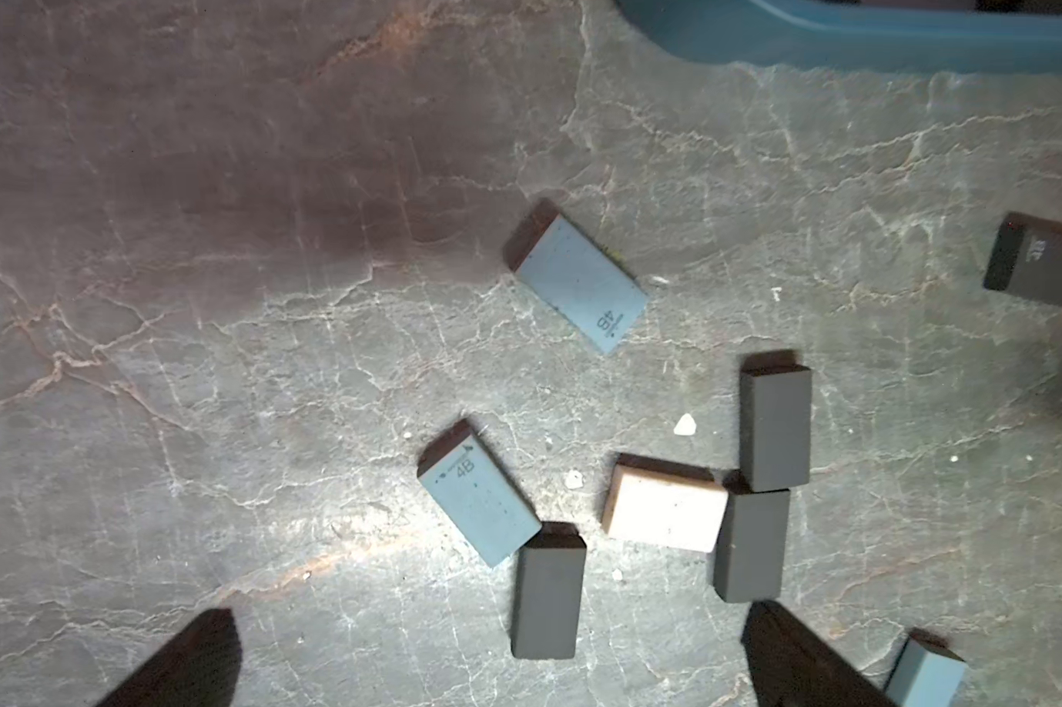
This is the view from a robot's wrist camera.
[request] Along whichever side is longest, how long is the dark grey rubber eraser at column 554, row 554 (inches)? Round it.
[reply] Estimated 2 inches.
[request] Check whether the width of the dark grey rubber eraser at column 554, row 554 is under 0.48 inches. Yes or no?
[reply] no
[request] At what distance from the camera does the dark grey rubber eraser at column 554, row 554 appear (inches)? Round it.
[reply] Approximately 8 inches.
